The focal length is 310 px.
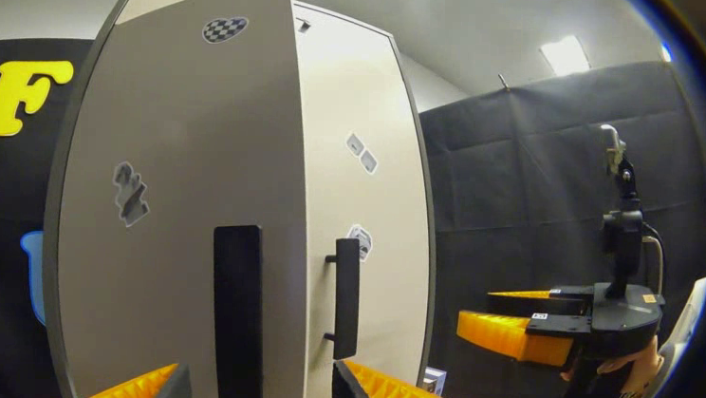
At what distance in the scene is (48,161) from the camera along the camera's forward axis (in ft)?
1.422

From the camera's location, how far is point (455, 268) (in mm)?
1124

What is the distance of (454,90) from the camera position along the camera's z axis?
2.520 m

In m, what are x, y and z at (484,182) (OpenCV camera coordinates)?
(0.528, -0.080, 1.128)

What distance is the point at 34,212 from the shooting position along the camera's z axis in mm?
388

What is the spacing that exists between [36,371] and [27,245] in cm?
35.7

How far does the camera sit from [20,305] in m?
0.310

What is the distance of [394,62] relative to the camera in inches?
21.34

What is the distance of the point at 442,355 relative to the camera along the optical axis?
3.373 feet

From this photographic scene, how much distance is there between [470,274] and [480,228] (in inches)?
7.81

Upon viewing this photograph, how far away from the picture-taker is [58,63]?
1.543ft

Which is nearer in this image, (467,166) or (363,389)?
(363,389)

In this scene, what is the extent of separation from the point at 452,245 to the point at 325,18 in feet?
3.240

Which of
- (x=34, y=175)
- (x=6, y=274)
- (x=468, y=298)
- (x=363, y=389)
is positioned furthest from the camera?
(x=468, y=298)

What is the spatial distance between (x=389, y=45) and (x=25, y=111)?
35.22 inches

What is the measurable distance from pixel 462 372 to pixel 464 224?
647 millimetres

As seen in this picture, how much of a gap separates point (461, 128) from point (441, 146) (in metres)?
0.130

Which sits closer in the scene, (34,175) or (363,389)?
(363,389)

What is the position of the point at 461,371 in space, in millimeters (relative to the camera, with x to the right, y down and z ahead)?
(483, 715, 955)

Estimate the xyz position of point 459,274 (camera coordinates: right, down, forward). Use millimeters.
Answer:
(431, 313, 1104)

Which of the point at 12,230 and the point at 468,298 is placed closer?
the point at 12,230

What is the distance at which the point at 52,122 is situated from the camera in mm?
451

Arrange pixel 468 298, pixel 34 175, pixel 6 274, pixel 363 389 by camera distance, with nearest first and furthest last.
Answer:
1. pixel 363 389
2. pixel 6 274
3. pixel 34 175
4. pixel 468 298
